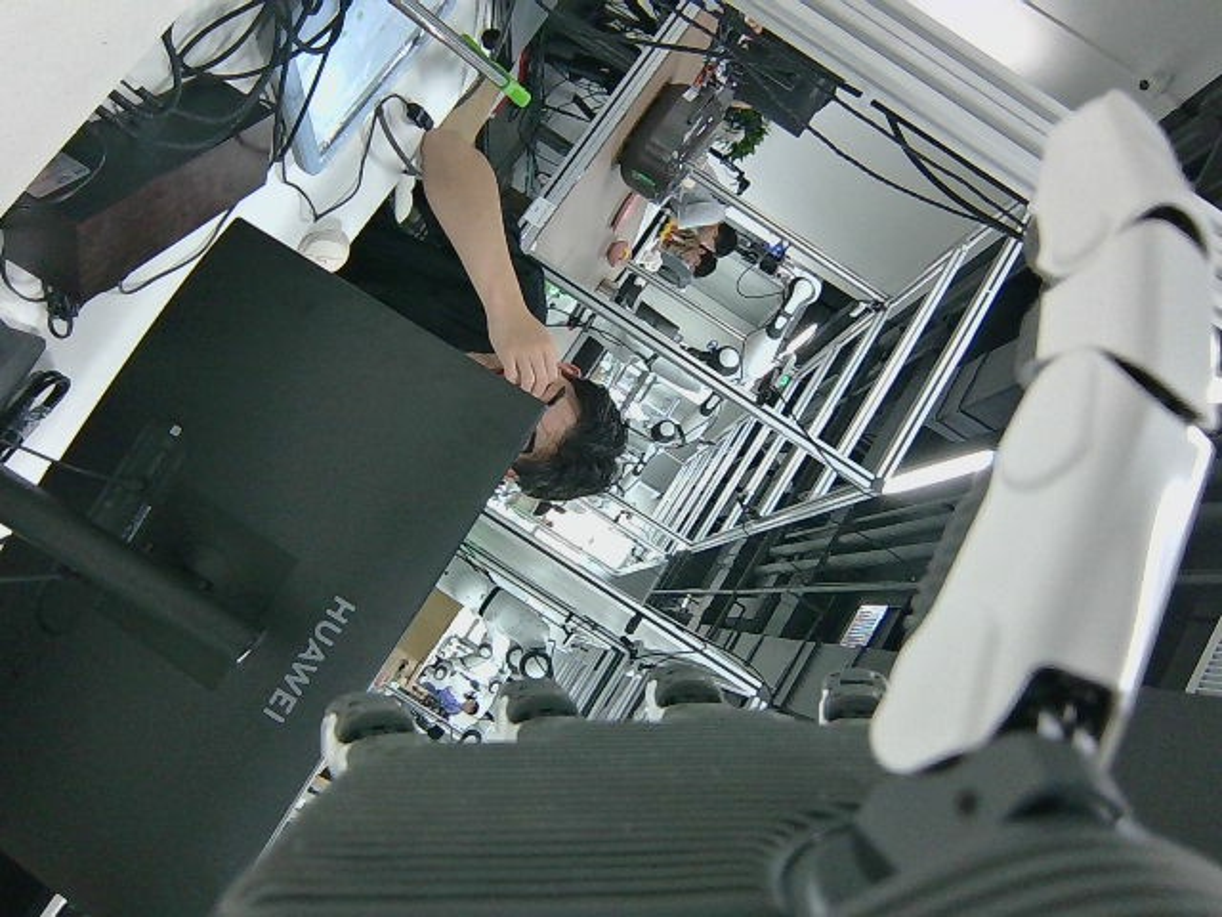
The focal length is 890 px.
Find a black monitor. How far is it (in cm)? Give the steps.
Location: (308, 453)
Endpoints: (23, 865), (385, 307)
Size in pixels = sqrt((385 - 23)^2 + (865 - 307)^2) = 665 px
True size: about 52.9 cm
Depth = focal length * true size / size in pixels = 890 * 52.9 / 665 = 70.8 cm
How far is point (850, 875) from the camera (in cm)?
8.2
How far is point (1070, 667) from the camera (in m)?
0.077
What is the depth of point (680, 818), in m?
0.093
